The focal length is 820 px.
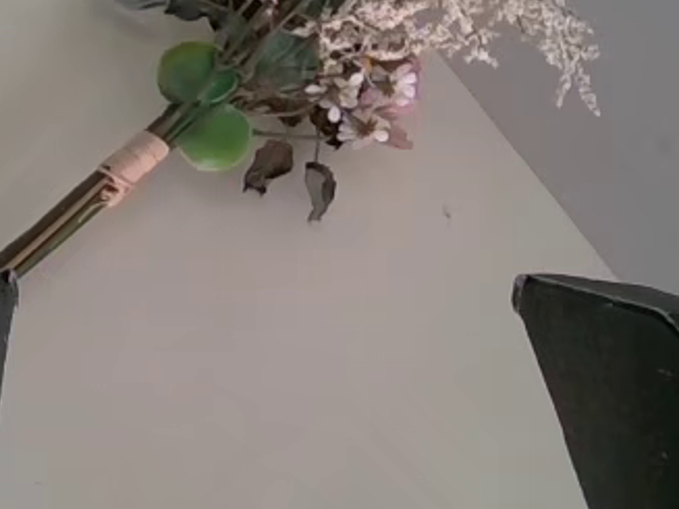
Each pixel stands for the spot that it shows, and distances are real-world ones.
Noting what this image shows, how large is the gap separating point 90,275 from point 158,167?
54 mm

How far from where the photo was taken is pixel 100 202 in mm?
263

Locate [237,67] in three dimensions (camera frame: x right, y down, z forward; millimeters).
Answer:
(-35, -65, 279)

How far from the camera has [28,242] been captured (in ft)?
0.80

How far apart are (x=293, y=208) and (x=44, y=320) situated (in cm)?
12.4

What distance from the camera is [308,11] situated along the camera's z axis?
279 millimetres

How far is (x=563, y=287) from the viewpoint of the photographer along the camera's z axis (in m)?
0.10

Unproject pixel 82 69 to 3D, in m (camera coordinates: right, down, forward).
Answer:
(-0.094, -0.068, 0.289)

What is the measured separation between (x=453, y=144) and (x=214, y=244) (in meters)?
0.17

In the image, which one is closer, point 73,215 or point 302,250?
point 73,215

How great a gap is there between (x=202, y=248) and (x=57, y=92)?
7.8 centimetres

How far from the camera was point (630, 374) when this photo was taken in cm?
8.7

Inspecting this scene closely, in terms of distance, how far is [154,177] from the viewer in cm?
29.9

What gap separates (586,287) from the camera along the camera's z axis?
0.09 meters

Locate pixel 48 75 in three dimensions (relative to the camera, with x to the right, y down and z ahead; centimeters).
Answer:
(-10.3, -6.4, 27.8)

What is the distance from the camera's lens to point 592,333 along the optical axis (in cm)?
9.3

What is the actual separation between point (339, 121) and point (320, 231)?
58 millimetres

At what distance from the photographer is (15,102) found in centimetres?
26.6

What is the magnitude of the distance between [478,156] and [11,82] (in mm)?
258
